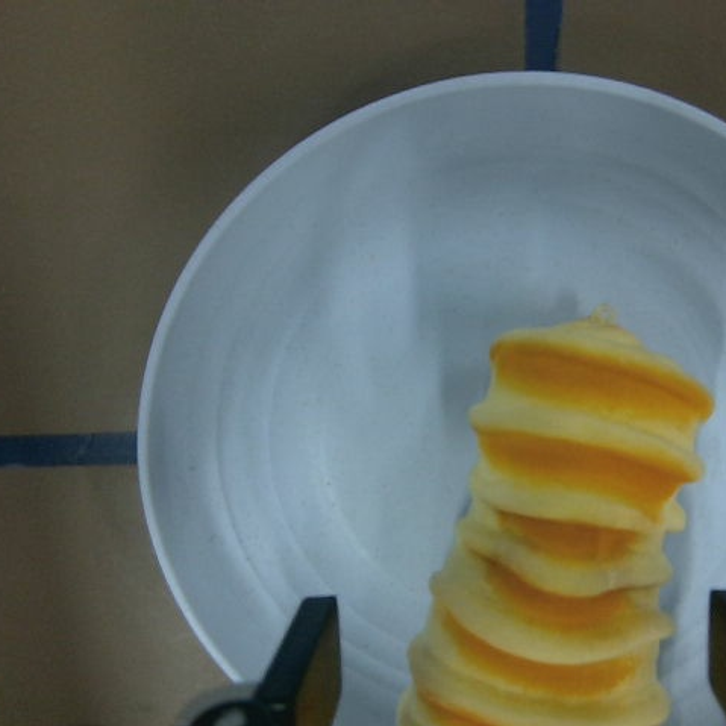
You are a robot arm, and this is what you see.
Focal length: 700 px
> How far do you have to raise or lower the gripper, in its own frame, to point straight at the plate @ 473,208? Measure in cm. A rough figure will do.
10 centimeters up.
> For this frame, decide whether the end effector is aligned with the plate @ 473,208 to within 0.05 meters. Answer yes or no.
No.
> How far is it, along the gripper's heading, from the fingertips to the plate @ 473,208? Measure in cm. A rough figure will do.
Roughly 5 centimeters.
